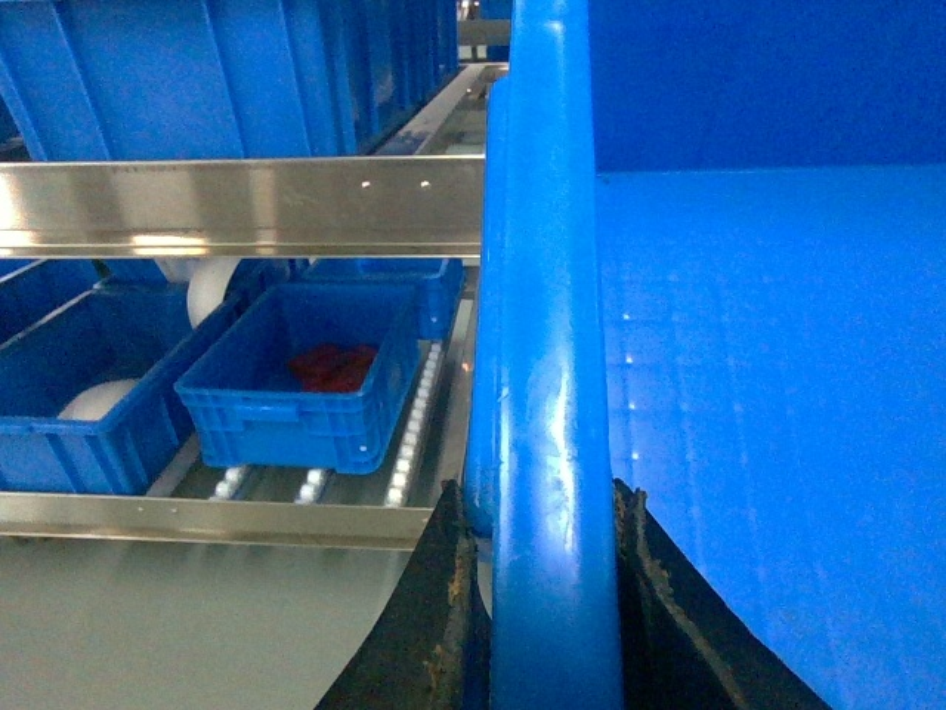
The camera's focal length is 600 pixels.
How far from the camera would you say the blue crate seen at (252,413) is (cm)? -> Looks like 91.0 centimetres.
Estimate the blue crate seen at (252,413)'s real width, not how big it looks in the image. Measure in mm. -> I'd say 351 millimetres.
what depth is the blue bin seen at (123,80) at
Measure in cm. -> The blue bin seen at (123,80) sits about 56.1 centimetres away.
